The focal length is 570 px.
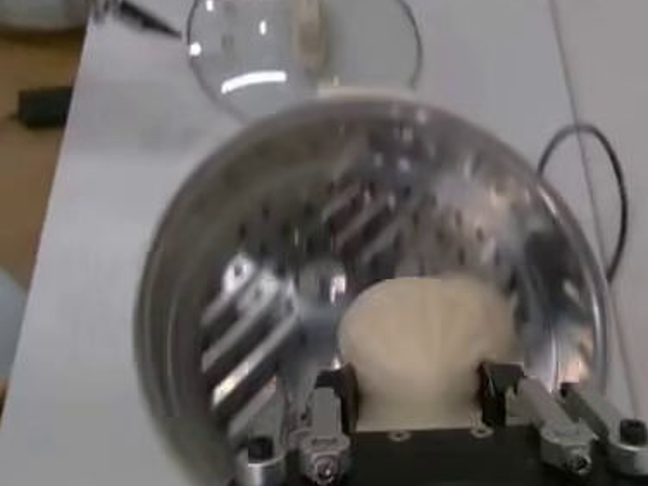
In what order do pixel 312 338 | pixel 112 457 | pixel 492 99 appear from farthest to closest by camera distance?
pixel 492 99 → pixel 112 457 → pixel 312 338

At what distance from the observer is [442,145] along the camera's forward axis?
16.96 inches

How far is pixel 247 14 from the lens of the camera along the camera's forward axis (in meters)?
0.708

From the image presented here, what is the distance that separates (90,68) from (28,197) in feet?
2.720

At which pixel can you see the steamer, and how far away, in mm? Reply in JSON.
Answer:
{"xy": [249, 266], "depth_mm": 434}

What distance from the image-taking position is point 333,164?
0.464 m

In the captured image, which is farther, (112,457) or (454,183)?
(112,457)

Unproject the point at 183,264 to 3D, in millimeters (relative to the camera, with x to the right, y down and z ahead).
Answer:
(-94, 15, 399)

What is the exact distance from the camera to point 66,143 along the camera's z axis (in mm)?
634

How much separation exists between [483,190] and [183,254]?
0.227 m

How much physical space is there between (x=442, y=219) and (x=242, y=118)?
0.976 feet

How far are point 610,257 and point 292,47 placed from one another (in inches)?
17.51

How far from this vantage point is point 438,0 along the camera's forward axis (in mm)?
744

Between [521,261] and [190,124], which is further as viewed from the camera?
[190,124]

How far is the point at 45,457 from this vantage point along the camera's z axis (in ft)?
1.673

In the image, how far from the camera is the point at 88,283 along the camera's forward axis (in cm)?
57.5

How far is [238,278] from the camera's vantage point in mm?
429

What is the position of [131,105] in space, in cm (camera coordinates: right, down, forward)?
(-21.1, -15.2, 66.0)
